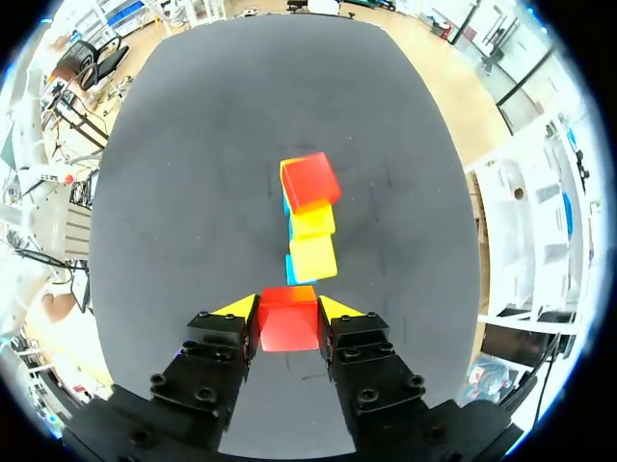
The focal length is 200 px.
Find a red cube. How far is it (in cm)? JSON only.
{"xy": [311, 187], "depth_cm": 12.5}
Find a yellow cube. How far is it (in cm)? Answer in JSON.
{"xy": [313, 259], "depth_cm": 14.7}
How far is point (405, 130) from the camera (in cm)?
27.6
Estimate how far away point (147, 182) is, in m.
0.240
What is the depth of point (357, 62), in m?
0.303
